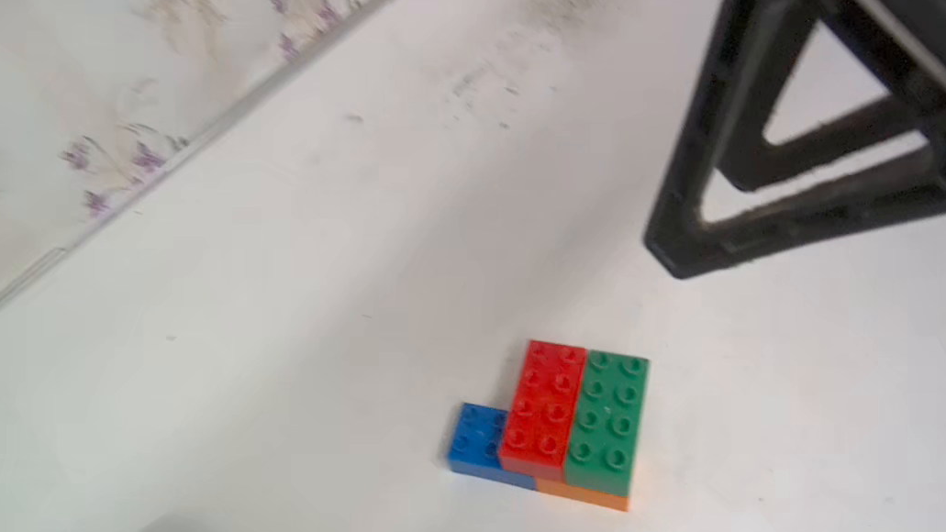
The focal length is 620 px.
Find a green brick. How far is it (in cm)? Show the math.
Pixel: (616, 379)
Edges: (594, 490), (618, 354)
Size in pixels = sqrt((618 - 594)^2 + (490 - 354)^2) = 138 px
Actual size: about 6.5 cm
Distance from the camera = focal length * actual size / size in pixels = 620 * 6.5 / 138 = 29.2 cm
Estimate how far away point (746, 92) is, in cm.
13.8
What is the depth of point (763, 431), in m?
0.33
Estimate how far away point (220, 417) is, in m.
0.39
